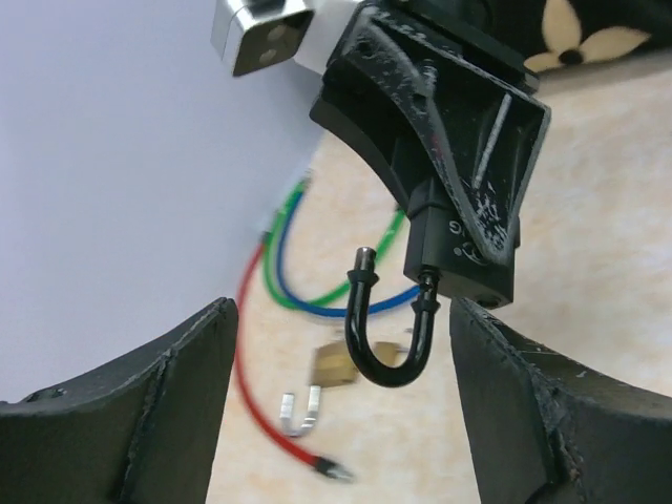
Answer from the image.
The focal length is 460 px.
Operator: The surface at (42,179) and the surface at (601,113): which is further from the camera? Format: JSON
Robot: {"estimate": "surface at (42,179)"}
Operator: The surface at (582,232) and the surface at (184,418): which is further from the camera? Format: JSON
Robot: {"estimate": "surface at (582,232)"}
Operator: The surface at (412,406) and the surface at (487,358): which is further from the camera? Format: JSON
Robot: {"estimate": "surface at (412,406)"}
